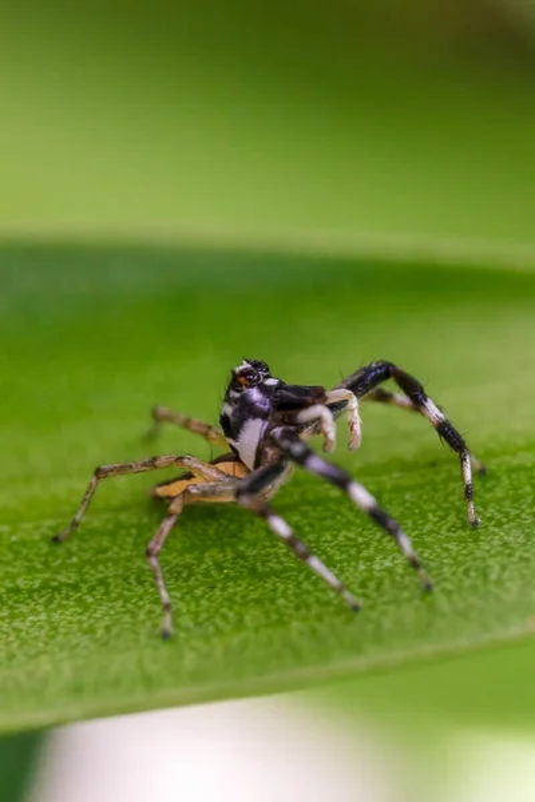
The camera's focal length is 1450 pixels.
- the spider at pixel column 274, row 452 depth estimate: 1.9 in
